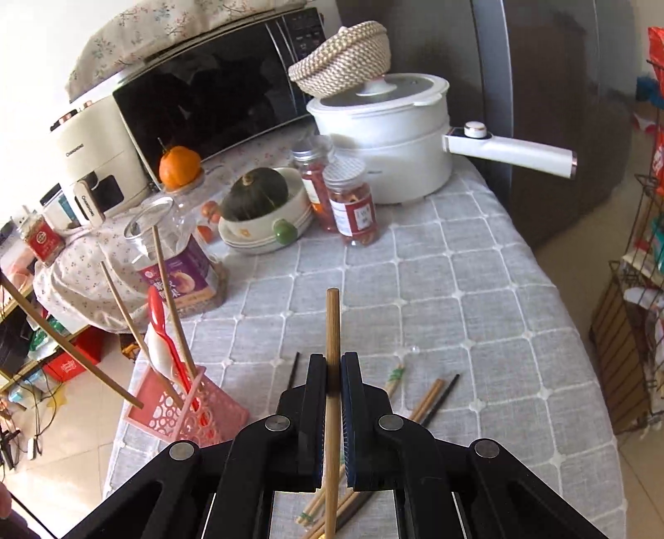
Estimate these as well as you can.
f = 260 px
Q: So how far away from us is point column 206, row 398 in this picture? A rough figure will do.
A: 25 cm
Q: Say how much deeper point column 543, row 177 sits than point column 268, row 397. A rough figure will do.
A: 23 cm
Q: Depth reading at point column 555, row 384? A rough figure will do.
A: 24 cm
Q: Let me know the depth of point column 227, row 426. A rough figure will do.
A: 27 cm
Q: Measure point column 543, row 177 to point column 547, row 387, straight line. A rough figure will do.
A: 54 cm
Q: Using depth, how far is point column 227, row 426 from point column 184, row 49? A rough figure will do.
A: 64 cm
